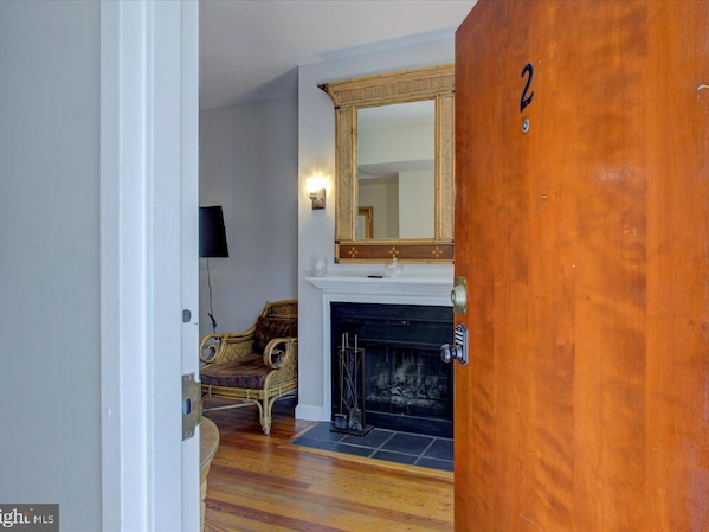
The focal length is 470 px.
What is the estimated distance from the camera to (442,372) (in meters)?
3.45

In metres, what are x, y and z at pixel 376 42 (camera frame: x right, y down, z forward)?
(0.16, -1.64, 3.43)

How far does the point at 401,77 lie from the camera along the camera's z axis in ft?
11.3

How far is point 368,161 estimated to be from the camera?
364 centimetres

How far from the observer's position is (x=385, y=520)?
222 cm

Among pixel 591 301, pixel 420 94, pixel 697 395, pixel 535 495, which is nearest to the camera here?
pixel 697 395

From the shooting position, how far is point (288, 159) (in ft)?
14.5

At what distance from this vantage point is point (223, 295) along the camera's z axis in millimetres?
4777

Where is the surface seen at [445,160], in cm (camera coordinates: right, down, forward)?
(65, -76, 336)

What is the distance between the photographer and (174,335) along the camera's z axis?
66cm

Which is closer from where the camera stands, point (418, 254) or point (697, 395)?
point (697, 395)

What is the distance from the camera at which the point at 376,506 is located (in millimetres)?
2366

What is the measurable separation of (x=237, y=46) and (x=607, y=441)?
3532 mm

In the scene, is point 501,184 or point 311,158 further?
point 311,158

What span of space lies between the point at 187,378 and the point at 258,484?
2209 millimetres

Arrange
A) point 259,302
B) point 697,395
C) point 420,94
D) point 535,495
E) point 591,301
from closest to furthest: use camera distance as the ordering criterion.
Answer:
point 697,395 → point 591,301 → point 535,495 → point 420,94 → point 259,302

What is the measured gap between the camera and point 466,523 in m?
1.24

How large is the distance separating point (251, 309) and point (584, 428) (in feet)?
13.5

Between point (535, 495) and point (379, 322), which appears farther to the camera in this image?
point (379, 322)

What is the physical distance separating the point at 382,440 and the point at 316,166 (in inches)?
84.9

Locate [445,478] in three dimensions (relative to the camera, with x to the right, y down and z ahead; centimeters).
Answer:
(52, 121, 267)

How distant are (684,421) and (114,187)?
2.65 ft

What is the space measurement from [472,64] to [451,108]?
2.25 m
